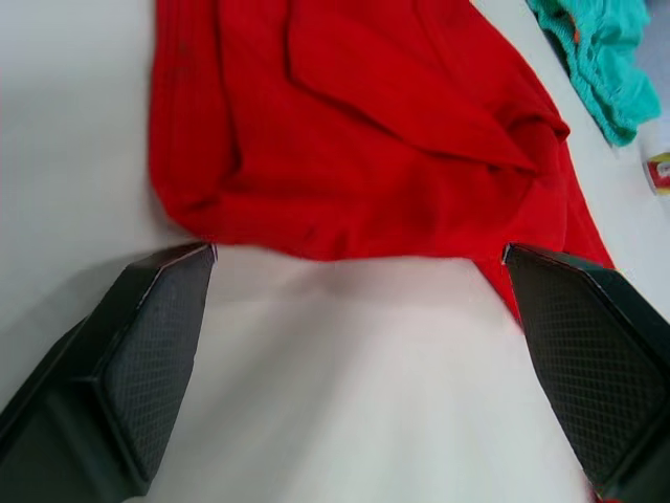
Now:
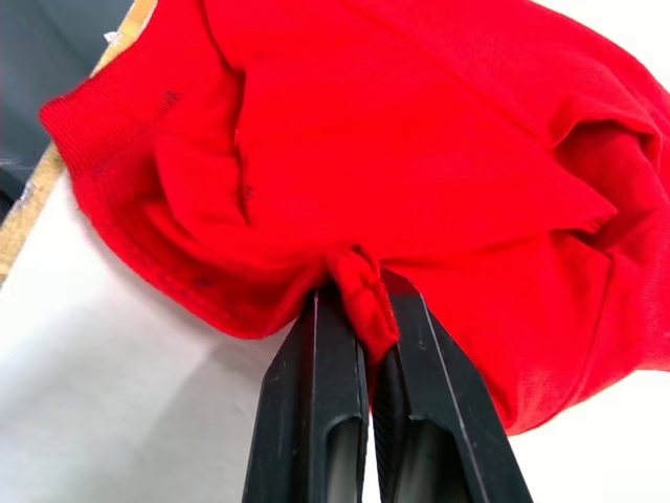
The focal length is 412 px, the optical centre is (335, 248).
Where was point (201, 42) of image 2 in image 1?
out of view
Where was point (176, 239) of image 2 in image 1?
moved
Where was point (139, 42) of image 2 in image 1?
out of view
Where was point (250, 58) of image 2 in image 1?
out of view
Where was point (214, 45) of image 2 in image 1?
out of view
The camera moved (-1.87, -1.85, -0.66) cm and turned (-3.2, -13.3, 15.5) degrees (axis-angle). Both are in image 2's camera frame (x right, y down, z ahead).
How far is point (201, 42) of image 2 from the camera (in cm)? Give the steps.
Match in image 1: out of view, so can't triangulate
Depth by eye ≈ 12.8 cm
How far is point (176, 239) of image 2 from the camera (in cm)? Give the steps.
Match in image 1: it moved, so can't triangulate
Depth by eye ≈ 9.6 cm
